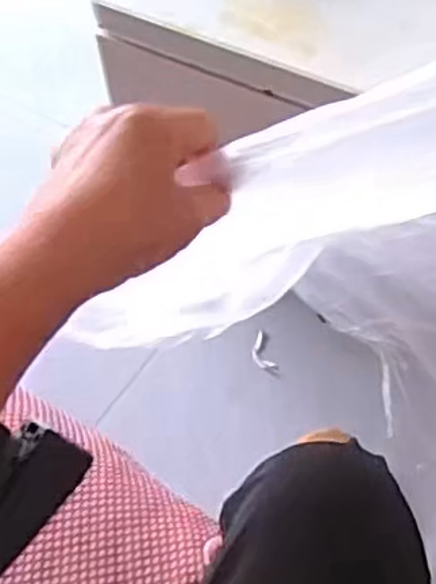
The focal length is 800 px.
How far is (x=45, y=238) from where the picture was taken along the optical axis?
0.324 meters

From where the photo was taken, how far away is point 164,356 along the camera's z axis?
46.66 inches

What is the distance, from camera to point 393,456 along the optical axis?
3.100ft

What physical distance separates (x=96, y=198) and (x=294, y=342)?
0.867 m

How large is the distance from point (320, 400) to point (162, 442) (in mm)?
220

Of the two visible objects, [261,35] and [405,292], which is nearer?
[405,292]

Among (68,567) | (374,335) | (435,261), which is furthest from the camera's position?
(374,335)

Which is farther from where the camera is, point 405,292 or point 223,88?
point 223,88

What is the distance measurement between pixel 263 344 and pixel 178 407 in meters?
0.151

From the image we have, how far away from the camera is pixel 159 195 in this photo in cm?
36.0

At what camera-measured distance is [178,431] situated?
1111mm

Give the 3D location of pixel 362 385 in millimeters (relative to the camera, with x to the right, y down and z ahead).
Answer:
(202, 131, 1132)

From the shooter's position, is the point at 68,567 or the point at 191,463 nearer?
the point at 68,567

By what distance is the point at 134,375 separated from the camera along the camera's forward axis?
3.883 feet

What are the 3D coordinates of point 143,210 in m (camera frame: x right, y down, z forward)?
(-0.032, -0.036, 0.355)

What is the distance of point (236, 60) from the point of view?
0.919m

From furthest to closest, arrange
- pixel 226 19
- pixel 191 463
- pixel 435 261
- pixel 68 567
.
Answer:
pixel 191 463, pixel 226 19, pixel 435 261, pixel 68 567

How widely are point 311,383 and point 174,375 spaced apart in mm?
193

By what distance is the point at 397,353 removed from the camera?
2.709 ft

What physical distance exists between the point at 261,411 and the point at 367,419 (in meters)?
0.144

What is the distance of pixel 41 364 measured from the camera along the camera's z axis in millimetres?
1148

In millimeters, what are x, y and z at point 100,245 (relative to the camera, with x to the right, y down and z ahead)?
(-49, -20, 342)

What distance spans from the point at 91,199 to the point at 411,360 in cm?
56.2
